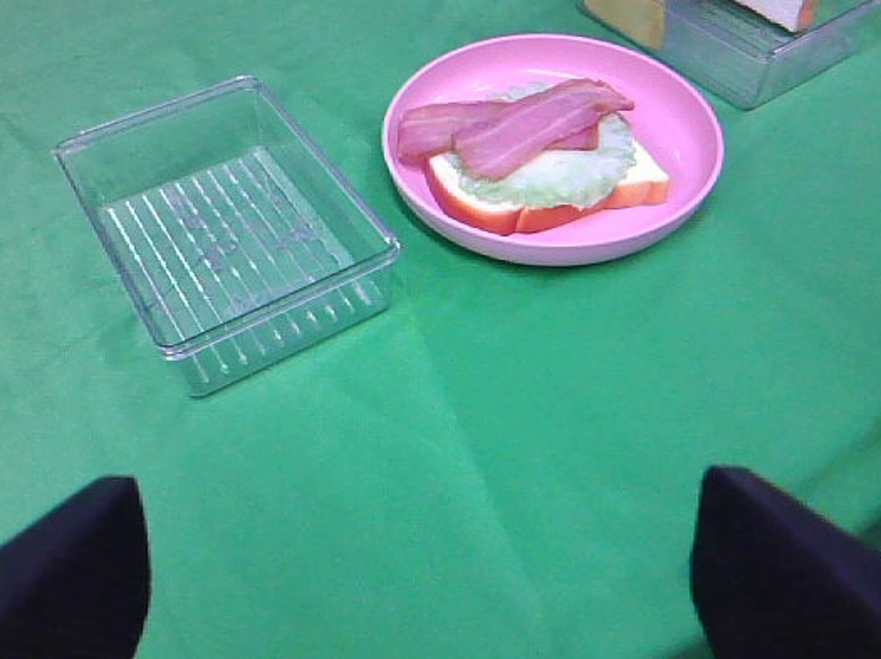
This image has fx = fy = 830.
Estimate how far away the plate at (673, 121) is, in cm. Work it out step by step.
Real span ≈ 20.8 cm
Opposite edges: (383, 149), (722, 149)
Span in pixels = 722 - 383 = 339 px
Depth = focal length * real span / span in pixels = 830 * 20.8 / 339 = 50.9 cm
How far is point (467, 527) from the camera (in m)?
0.38
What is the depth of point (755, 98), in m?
0.57
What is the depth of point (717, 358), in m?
0.44
